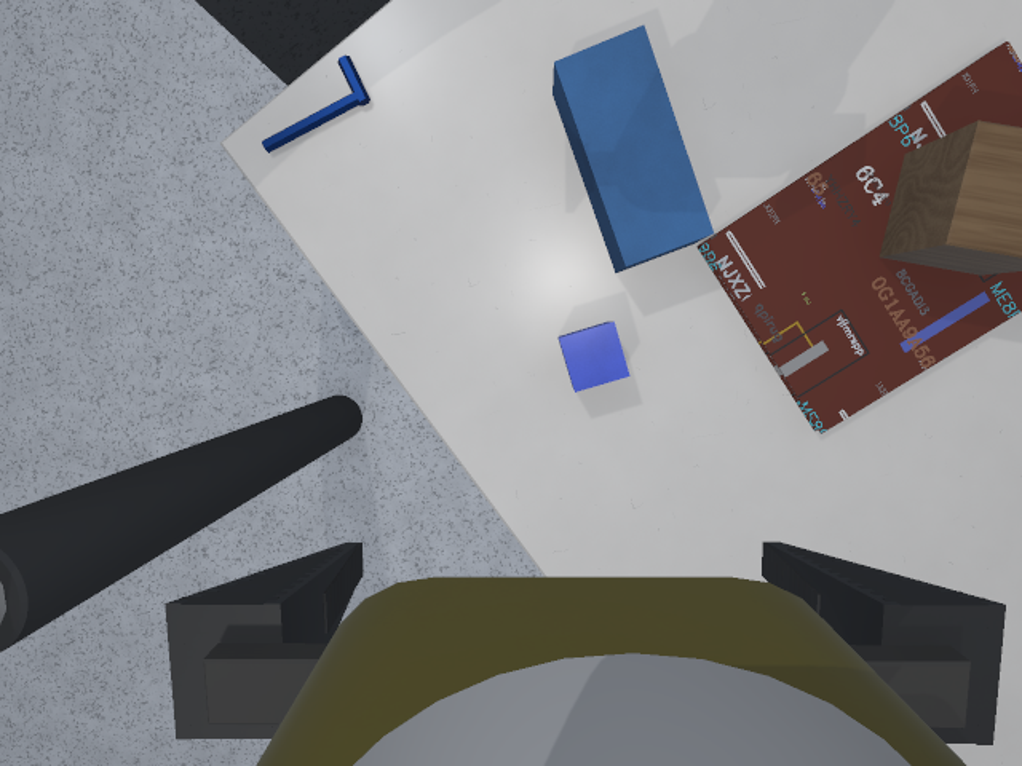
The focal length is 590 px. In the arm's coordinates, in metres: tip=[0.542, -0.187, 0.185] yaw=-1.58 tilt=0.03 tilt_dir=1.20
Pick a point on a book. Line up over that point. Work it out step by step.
Book: pixel (837, 273)
Where the gripper would land: (550, 420)
Offset right in the image ≈ 0.173 m
Offset up in the image ≈ 0.092 m
Image right, in the arm's axes = (cos(yaw), sin(yaw)) = (cos(-1.58), sin(-1.58)) = (-0.009, -1.000)
Image up, in the arm's axes = (-sin(yaw), cos(yaw)) = (1.000, -0.009)
Move = offset right * image right + offset up * image up = 0.173 * (-0.009, -1.000) + 0.092 * (1.000, -0.009) = (0.090, -0.174) m
Target = tip + move = (0.542, -0.187) + (0.090, -0.174) = (0.632, -0.361) m
Length of the move = sqrt(0.090^2 + (-0.174)^2) = 0.196 m
Lined up to begin with (within 0.02 m)? 0.196 >= 0.02, so no
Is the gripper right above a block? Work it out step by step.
Block: pixel (629, 150)
Where the gripper would land: (550, 420)
Offset right in the image ≈ 0.043 m
Offset up in the image ≈ 0.155 m
Image right, in the arm's axes = (cos(yaw), sin(yaw)) = (cos(-1.58), sin(-1.58)) = (-0.009, -1.000)
Image up, in the arm's axes = (-sin(yaw), cos(yaw)) = (1.000, -0.009)
Move = offset right * image right + offset up * image up = 0.043 * (-0.009, -1.000) + 0.155 * (1.000, -0.009) = (0.155, -0.044) m
Target = tip + move = (0.542, -0.187) + (0.155, -0.044) = (0.697, -0.231) m
Length of the move = sqrt(0.155^2 + (-0.044)^2) = 0.161 m
Lined up (within 0.02 m)? 0.161 >= 0.02, so no
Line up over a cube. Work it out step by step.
Cube: pixel (593, 356)
Where the gripper would land: (550, 420)
Offset right in the image ≈ 0.025 m
Offset up in the image ≈ 0.043 m
Image right, in the arm's axes = (cos(yaw), sin(yaw)) = (cos(-1.58), sin(-1.58)) = (-0.009, -1.000)
Image up, in the arm's axes = (-sin(yaw), cos(yaw)) = (1.000, -0.009)
Move = offset right * image right + offset up * image up = 0.025 * (-0.009, -1.000) + 0.043 * (1.000, -0.009) = (0.043, -0.025) m
Target = tip + move = (0.542, -0.187) + (0.043, -0.025) = (0.585, -0.212) m
Length of the move = sqrt(0.043^2 + (-0.025)^2) = 0.050 m
Lined up to begin with (within 0.02 m)? 0.050 >= 0.02, so no
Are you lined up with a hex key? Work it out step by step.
Hex key: pixel (326, 112)
Where the gripper would land: (550, 420)
Offset right in the image ≈ -0.138 m
Offset up in the image ≈ 0.193 m
Image right, in the arm's axes = (cos(yaw), sin(yaw)) = (cos(-1.58), sin(-1.58)) = (-0.009, -1.000)
Image up, in the arm's axes = (-sin(yaw), cos(yaw)) = (1.000, -0.009)
Move = offset right * image right + offset up * image up = -0.138 * (-0.009, -1.000) + 0.193 * (1.000, -0.009) = (0.194, 0.136) m
Target = tip + move = (0.542, -0.187) + (0.194, 0.136) = (0.736, -0.051) m
Length of the move = sqrt(0.194^2 + 0.136^2) = 0.237 m
Lined up (within 0.02 m)? 0.237 >= 0.02, so no
